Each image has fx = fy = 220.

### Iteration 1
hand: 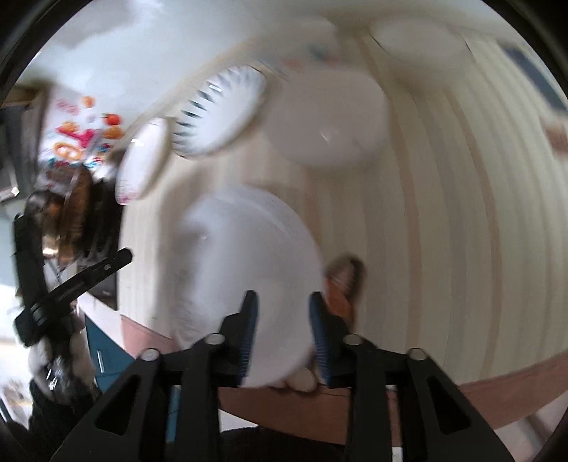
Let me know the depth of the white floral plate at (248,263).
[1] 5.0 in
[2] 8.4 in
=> [2]
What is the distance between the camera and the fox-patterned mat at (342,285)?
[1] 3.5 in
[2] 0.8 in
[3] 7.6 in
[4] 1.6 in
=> [3]

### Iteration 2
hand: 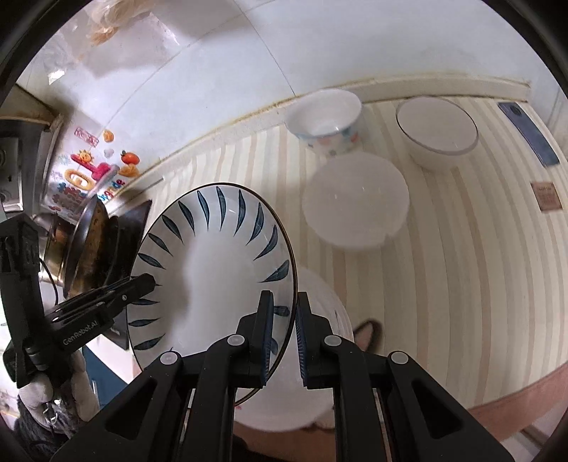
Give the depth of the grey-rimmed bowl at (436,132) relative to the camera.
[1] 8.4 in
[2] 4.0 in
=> [1]

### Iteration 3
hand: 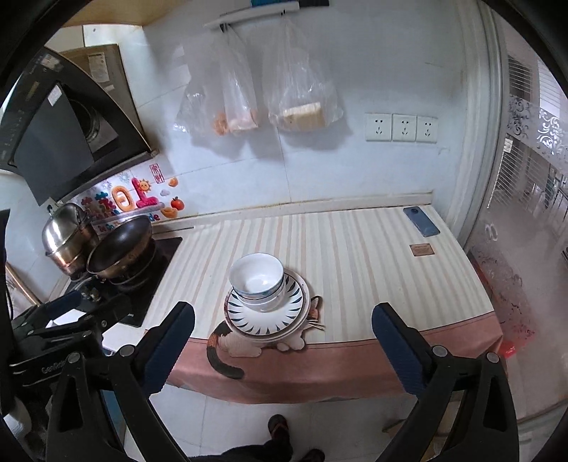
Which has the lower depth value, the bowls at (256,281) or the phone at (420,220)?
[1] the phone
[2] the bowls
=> [2]
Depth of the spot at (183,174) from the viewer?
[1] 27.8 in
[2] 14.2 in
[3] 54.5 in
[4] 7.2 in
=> [1]
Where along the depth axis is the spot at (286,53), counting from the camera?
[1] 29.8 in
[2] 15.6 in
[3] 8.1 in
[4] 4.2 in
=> [2]
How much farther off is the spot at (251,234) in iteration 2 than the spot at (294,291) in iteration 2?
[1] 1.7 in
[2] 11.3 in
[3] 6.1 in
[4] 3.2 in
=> [1]
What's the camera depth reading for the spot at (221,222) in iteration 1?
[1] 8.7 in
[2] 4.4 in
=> [1]
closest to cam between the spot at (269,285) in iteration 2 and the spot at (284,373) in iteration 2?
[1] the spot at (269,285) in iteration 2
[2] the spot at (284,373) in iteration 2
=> [1]
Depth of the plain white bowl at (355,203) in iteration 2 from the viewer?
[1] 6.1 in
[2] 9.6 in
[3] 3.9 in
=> [2]
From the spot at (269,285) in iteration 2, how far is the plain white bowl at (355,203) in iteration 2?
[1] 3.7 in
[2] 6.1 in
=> [2]
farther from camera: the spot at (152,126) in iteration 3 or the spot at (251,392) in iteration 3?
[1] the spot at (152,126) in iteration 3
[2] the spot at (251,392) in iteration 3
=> [1]
